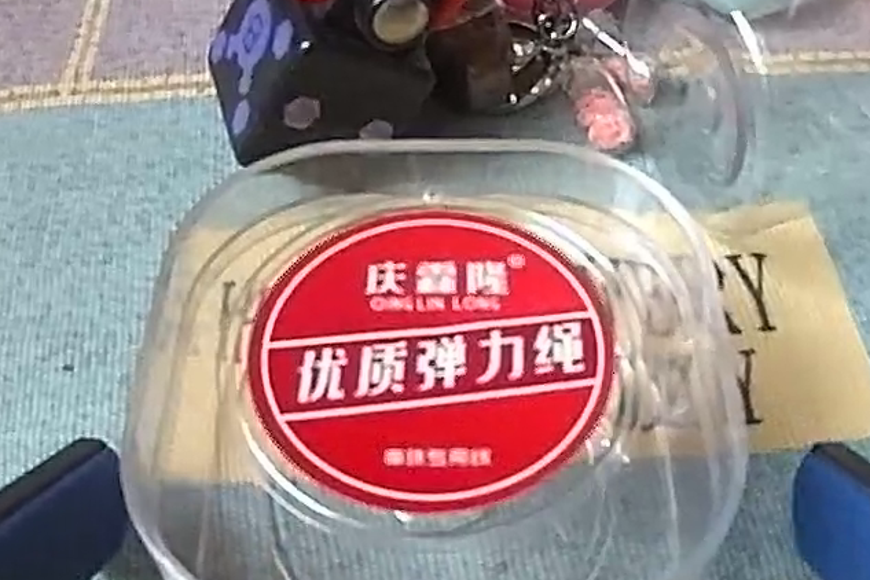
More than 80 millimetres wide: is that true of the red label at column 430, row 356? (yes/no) no
